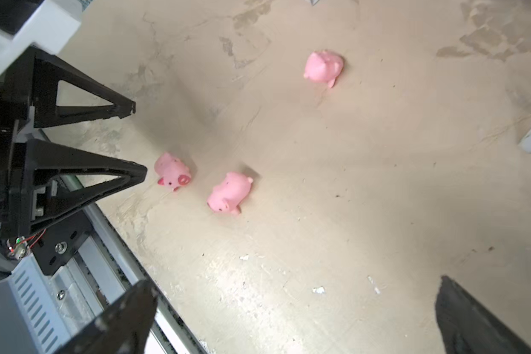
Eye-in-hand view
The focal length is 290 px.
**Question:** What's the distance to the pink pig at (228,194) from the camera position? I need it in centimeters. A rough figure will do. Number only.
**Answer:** 29

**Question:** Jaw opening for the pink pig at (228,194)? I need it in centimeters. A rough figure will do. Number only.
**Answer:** 3

